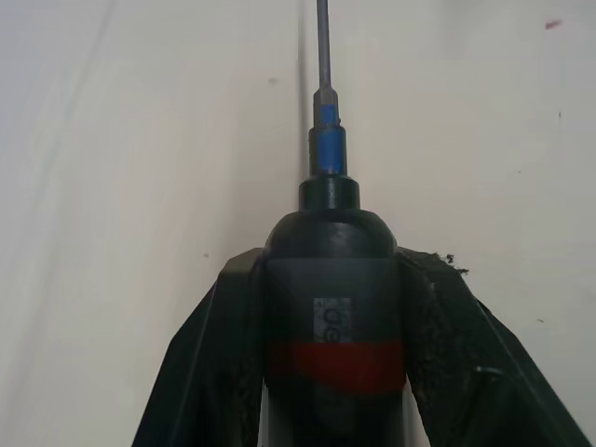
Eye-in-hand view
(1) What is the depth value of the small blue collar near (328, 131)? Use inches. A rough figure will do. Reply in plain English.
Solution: The camera is 4 inches from the small blue collar near (328, 131).
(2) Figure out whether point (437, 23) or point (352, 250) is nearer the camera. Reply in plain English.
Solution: Point (352, 250) is the nearer one.
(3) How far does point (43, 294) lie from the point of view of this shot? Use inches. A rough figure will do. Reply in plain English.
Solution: Looks like 6 inches.
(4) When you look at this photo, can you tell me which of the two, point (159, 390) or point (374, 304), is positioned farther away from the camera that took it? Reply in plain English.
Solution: Point (374, 304) sits farther back.
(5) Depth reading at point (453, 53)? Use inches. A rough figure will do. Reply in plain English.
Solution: Looks like 6 inches.
